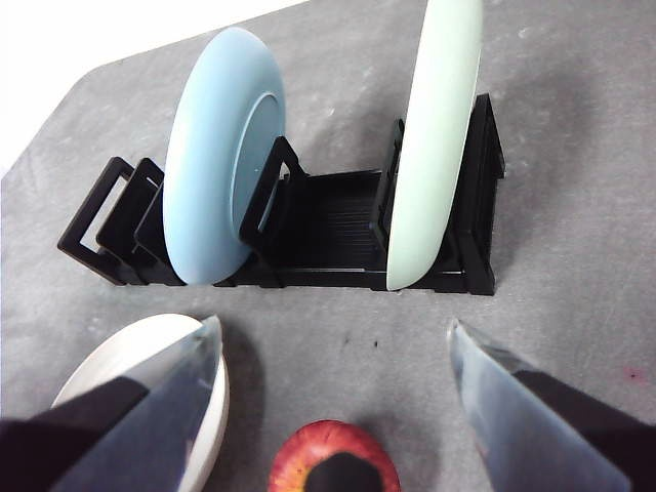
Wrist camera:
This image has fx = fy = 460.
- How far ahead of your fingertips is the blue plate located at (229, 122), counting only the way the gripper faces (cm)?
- About 18.4 centimeters
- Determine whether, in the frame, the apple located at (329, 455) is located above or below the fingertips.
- Below
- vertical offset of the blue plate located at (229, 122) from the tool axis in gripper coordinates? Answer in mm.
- 39 millimeters up
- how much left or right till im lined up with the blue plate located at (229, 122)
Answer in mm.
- 67 millimeters left
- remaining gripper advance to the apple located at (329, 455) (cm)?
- About 7.4 centimeters
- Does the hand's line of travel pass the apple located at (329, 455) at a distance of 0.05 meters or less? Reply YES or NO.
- NO
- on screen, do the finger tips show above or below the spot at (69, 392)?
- Above
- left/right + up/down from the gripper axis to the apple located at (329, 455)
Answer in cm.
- 0.3 centimeters left, then 12.2 centimeters down
